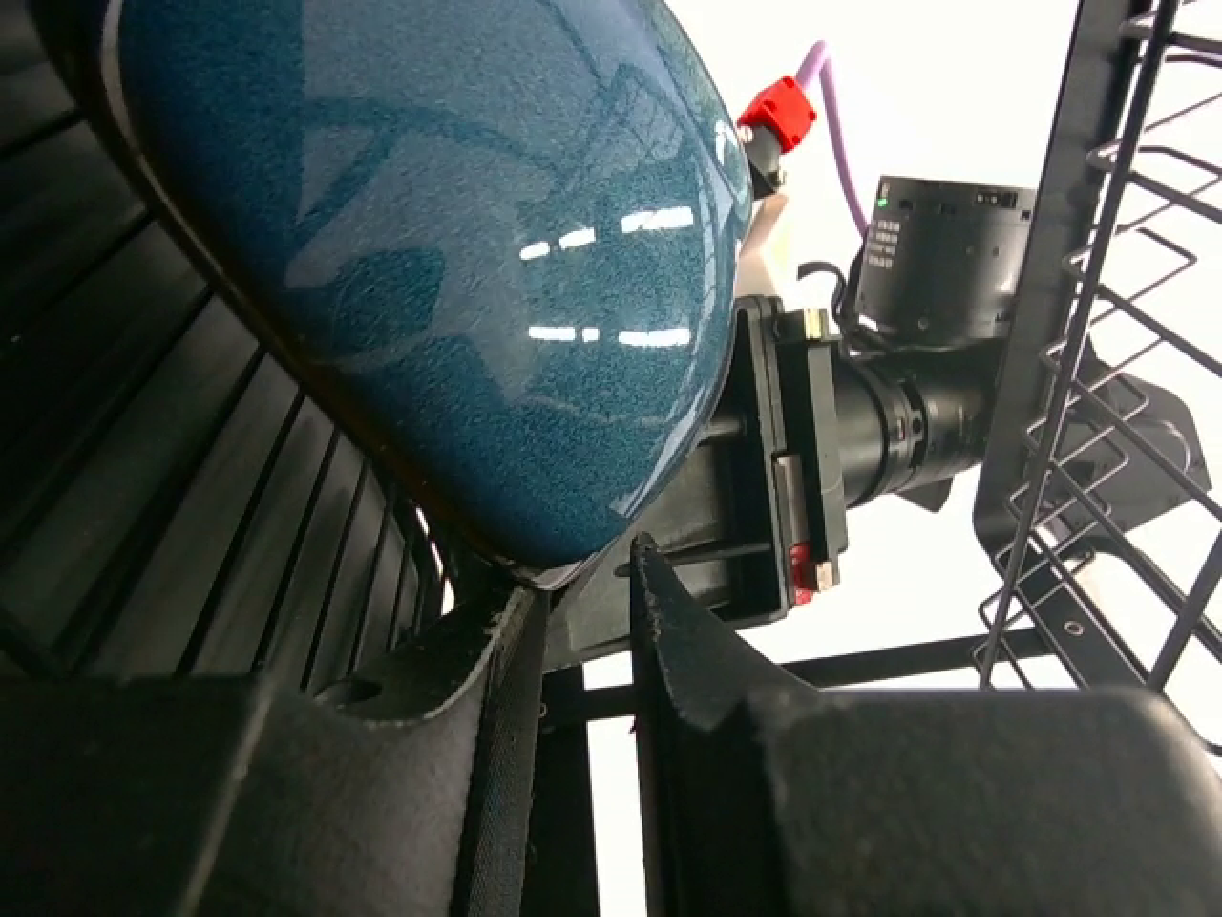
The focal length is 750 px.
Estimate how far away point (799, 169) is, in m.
0.61
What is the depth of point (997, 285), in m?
0.25
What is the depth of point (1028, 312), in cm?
25.2
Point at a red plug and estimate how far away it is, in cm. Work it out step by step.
Location: (783, 109)
Edge pixels: (758, 94), (803, 139)
Size in pixels = sqrt((803 - 758)^2 + (139 - 94)^2) = 64 px
Real size ≈ 2.0 cm
Distance from the camera = focal length * real size / size in pixels = 750 * 2.0 / 64 = 23.4 cm
